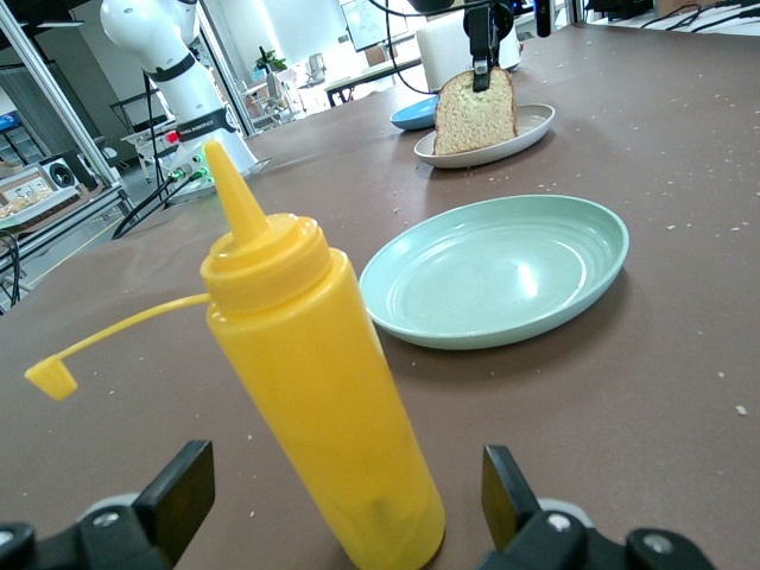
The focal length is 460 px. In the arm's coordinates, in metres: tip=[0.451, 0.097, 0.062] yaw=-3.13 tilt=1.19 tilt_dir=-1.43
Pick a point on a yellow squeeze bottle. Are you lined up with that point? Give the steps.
Yellow squeeze bottle: at (289, 321)
Going straight down, the gripper lands at: (352, 454)
Offset right in the image ≈ 0.006 m (measured parallel to the ground, though from here the point appears left of the landing spot)
Offset up in the image ≈ -0.008 m (measured parallel to the ground, though from here the point appears above the landing spot)
Image right, in the arm's axes = (cos(yaw), sin(yaw)) = (cos(-3.13), sin(-3.13)) = (-1.000, -0.012)
Image up, in the arm's axes = (-sin(yaw), cos(yaw)) = (0.012, -1.000)
Move = offset right · image right + offset up · image up = 0.006 · (-1.000, -0.012) + (-0.008) · (0.012, -1.000) = (-0.006, 0.008) m
Target = tip + move = (0.451, 0.097) + (-0.006, 0.008) = (0.445, 0.105) m
Length of the move = √((-0.006)² + 0.008²) = 0.010 m
Lined up (within 0.02 m)? 0.010 < 0.02, so yes
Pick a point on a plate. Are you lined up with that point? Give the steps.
Plate: at (492, 272)
Going straight down, the gripper lands at: (352, 454)
Offset right in the image ≈ 0.082 m
Offset up in the image ≈ 0.205 m
Image right, in the arm's axes = (cos(yaw), sin(yaw)) = (cos(-3.13), sin(-3.13)) = (-1.000, -0.012)
Image up, in the arm's axes = (-sin(yaw), cos(yaw)) = (0.012, -1.000)
Move = offset right · image right + offset up · image up = 0.082 · (-1.000, -0.012) + 0.205 · (0.012, -1.000) = (-0.080, -0.206) m
Target = tip + move = (0.451, 0.097) + (-0.080, -0.206) = (0.371, -0.109) m
Length of the move = √((-0.080)² + (-0.206)²) = 0.221 m
Lined up (within 0.02 m)? 0.221 ≥ 0.02, so no
